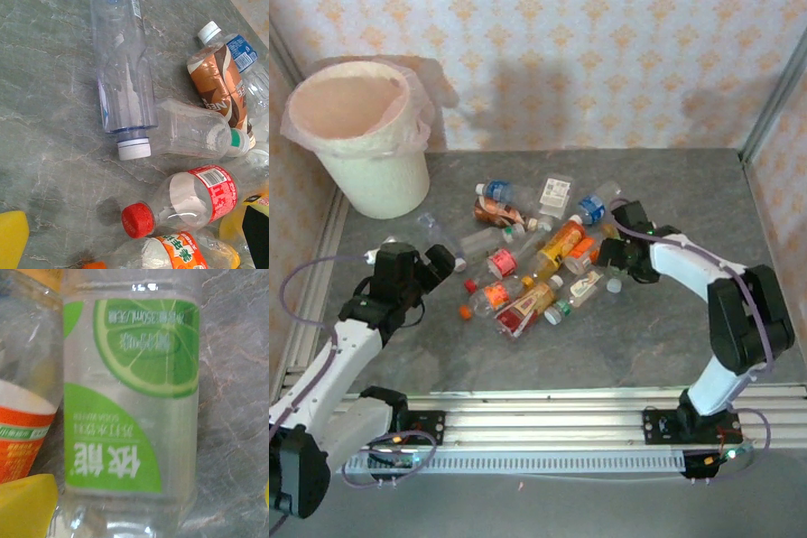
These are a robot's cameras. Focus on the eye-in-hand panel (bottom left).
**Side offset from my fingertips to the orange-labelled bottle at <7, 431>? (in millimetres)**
Estimate: 71 millimetres to the left.

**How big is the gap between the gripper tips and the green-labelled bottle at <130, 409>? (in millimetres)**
Something like 36 millimetres.

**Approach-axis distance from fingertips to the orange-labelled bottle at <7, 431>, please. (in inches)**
It's 0.6 inches.

